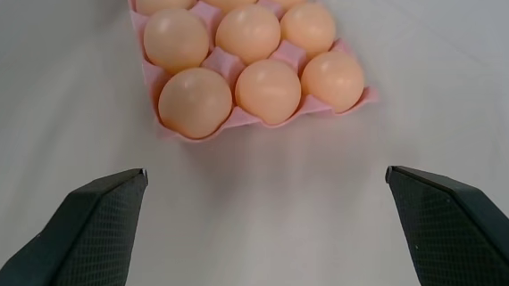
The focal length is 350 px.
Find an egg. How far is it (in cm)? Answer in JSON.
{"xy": [332, 77], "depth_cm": 20.2}
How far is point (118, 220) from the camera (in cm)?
8.0
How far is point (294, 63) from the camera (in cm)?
21.3
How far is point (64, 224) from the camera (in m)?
0.07
